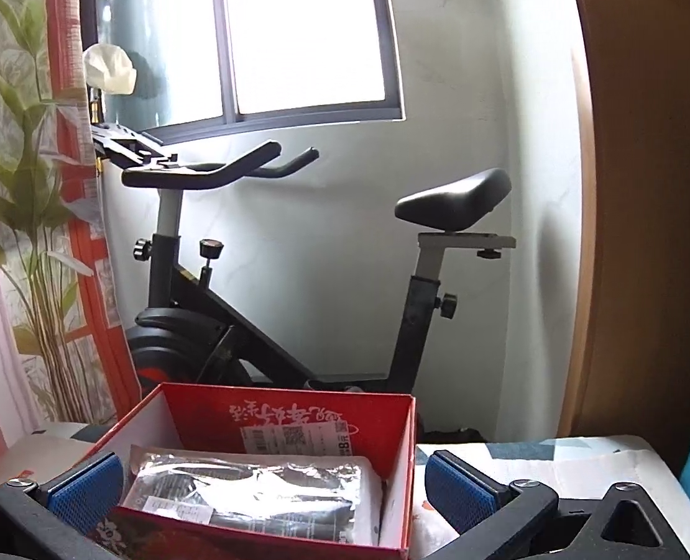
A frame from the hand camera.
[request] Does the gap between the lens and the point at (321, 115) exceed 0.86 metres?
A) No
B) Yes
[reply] B) Yes
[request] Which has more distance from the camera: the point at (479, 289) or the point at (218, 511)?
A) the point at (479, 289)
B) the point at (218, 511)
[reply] A) the point at (479, 289)
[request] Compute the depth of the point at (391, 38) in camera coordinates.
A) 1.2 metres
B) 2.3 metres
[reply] A) 1.2 metres
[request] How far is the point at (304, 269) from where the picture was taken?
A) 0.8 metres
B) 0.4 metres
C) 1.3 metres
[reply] C) 1.3 metres
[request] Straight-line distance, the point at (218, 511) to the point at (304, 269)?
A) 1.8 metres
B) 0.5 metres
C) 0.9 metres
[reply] C) 0.9 metres
